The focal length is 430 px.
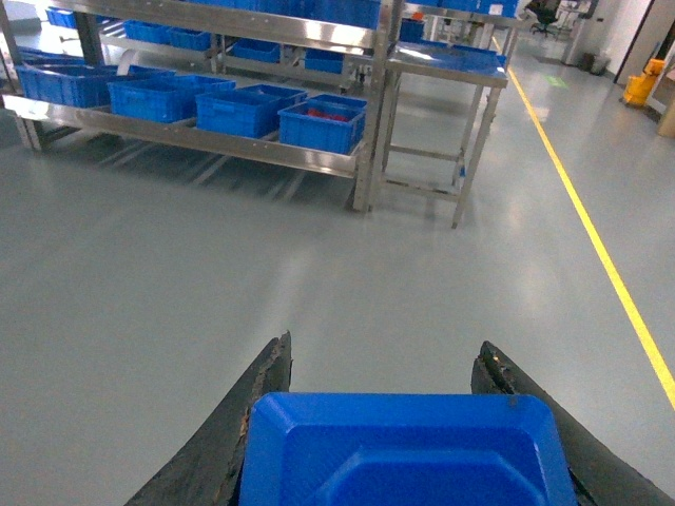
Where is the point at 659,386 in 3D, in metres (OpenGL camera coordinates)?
(1.124, -0.439, -1.514)

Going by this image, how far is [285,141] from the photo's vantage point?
80.27 inches

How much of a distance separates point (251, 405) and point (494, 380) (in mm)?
51

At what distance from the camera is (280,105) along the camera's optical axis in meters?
2.37

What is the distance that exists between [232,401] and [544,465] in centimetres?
5.1

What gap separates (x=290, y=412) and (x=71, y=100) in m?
2.61

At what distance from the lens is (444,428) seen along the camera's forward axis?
0.06 metres

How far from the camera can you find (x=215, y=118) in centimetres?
208.3

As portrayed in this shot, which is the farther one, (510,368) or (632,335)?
(632,335)

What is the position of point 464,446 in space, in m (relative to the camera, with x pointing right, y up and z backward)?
(0.017, -0.026, -0.061)

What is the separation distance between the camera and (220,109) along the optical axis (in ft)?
6.72

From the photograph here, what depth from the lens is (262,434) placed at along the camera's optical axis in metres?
0.06

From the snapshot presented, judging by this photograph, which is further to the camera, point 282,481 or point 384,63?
point 384,63

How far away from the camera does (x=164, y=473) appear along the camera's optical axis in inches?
2.59

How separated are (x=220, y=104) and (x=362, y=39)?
2.491ft

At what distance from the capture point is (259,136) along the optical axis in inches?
84.90

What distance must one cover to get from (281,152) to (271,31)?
20.54 inches

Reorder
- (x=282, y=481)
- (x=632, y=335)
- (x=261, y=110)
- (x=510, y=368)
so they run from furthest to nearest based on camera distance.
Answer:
(x=261, y=110) → (x=632, y=335) → (x=510, y=368) → (x=282, y=481)

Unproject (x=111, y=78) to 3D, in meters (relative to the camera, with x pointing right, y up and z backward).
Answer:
(-1.221, 0.970, -2.211)

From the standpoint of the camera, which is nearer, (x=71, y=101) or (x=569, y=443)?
(x=569, y=443)

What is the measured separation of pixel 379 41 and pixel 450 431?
2.00 metres

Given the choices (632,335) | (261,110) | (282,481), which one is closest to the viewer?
(282,481)

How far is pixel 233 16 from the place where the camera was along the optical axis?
5.704 ft
